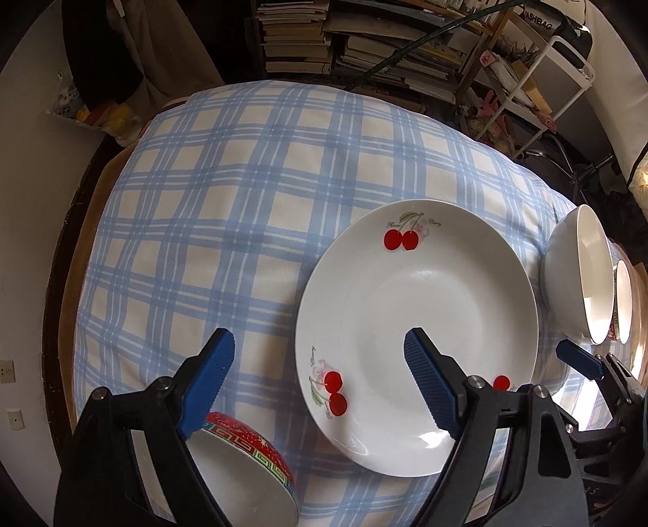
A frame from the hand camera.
- Which of these two is further from the camera: the point at <303, 80>, the blue-checked table at <227, 202>?
= point at <303, 80>
- Could you estimate how far the point at <254, 140> is from the camera, in m? Just the number.
= 0.193
